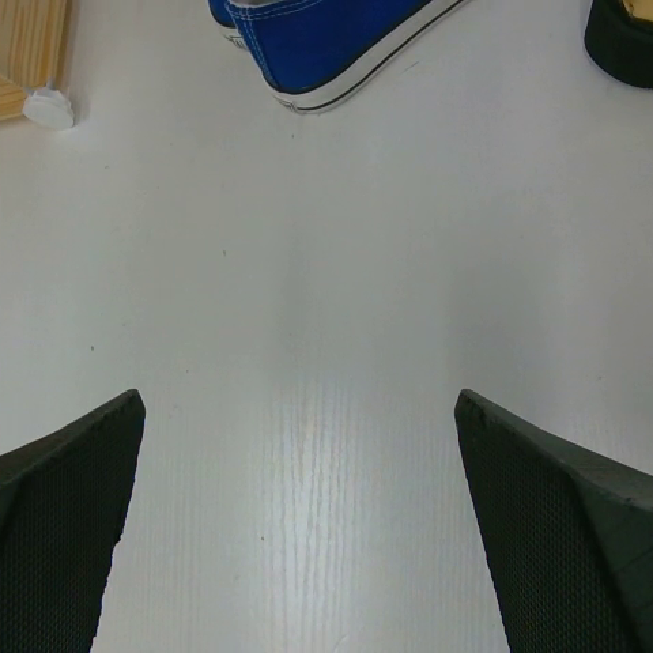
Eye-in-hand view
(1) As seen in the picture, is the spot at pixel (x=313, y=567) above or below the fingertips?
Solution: below
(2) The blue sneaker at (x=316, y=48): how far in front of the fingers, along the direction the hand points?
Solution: 9.2 in
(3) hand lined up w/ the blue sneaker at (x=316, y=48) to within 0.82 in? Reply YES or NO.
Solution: YES
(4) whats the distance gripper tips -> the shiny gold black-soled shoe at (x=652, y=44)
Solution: 9.6 in
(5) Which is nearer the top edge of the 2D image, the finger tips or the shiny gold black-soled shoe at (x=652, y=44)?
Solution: the shiny gold black-soled shoe at (x=652, y=44)
